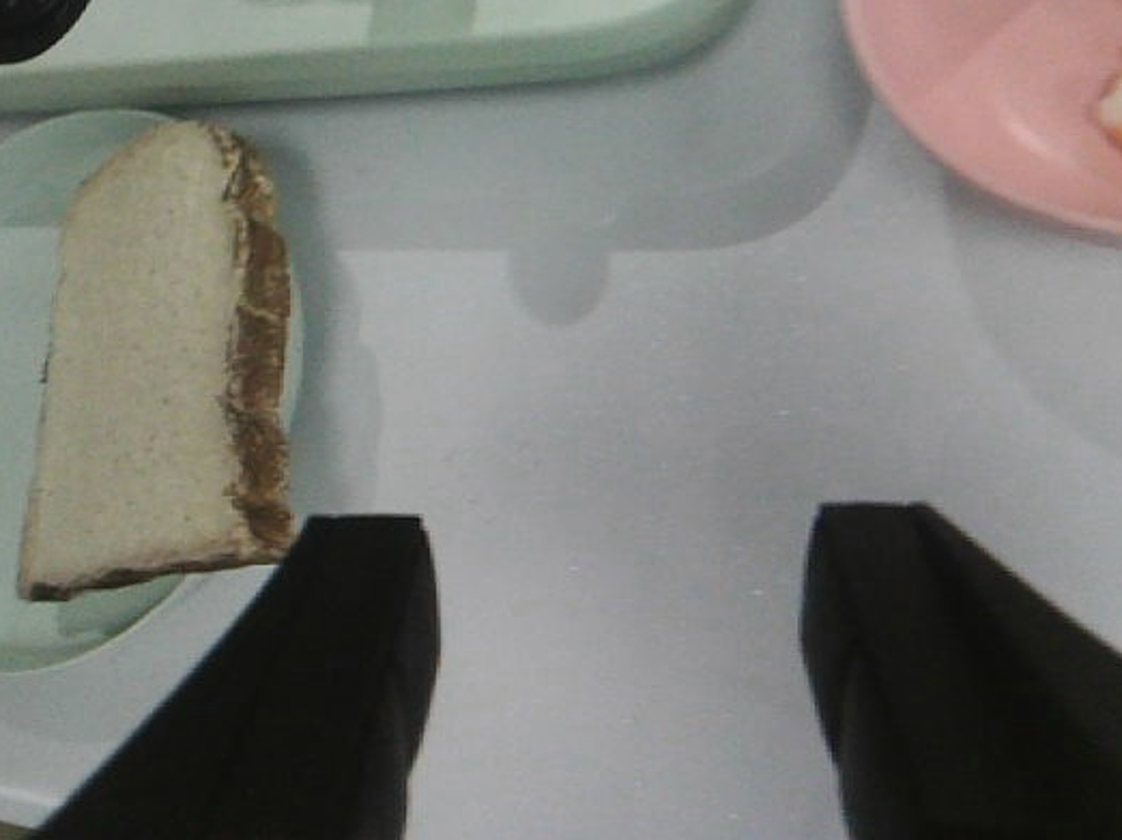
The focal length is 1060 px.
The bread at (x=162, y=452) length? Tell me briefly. Around 5.4in, longest side.
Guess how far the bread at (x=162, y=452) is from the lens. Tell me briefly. Around 11.6in.
